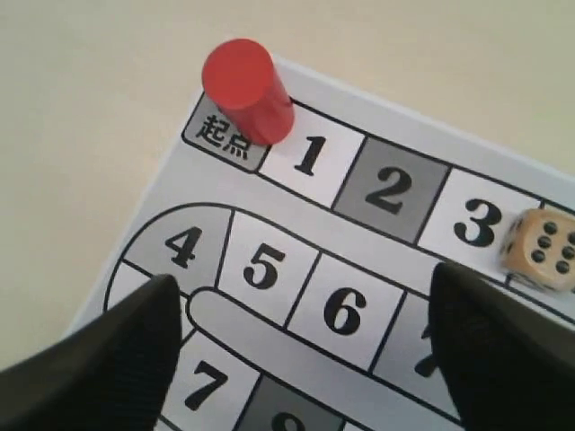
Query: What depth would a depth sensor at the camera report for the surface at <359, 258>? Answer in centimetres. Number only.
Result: 23.2
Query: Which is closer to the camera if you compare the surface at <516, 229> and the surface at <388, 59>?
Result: surface at <516, 229>
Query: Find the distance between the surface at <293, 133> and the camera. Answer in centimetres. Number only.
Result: 25.2
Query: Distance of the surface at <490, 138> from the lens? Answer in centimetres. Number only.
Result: 23.0
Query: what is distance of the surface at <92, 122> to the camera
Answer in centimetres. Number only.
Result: 27.9
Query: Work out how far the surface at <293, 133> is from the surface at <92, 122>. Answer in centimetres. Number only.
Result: 12.8
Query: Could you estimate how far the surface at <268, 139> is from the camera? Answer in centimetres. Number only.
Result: 24.5
